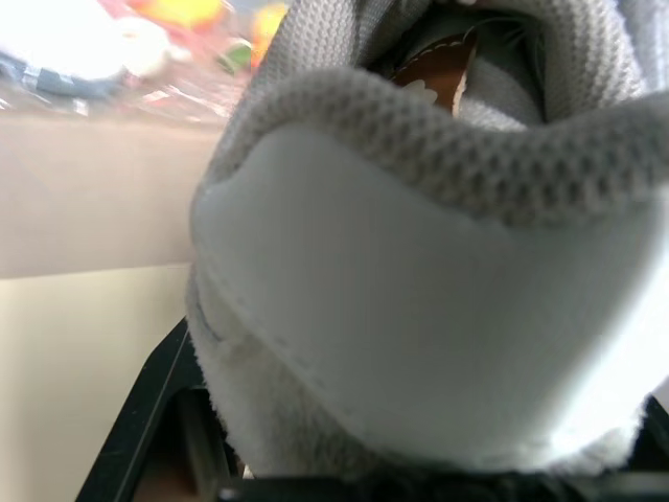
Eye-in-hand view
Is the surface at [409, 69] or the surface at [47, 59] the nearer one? That's the surface at [409, 69].
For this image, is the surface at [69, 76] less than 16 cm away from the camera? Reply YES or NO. NO
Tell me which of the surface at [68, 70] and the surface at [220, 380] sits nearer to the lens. That would be the surface at [220, 380].
